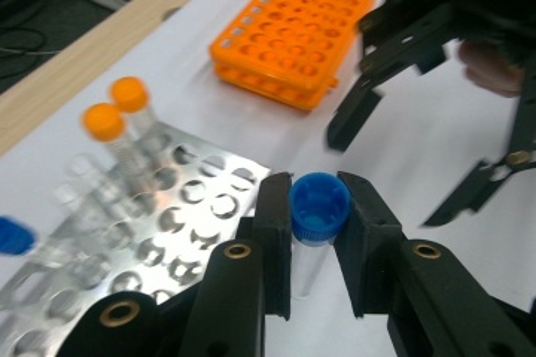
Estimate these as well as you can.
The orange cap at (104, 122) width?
The orange cap at (104, 122): about 1.9 centimeters.

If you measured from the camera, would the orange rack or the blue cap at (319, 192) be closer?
The blue cap, it seems.

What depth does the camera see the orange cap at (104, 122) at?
17.7 centimeters, roughly.

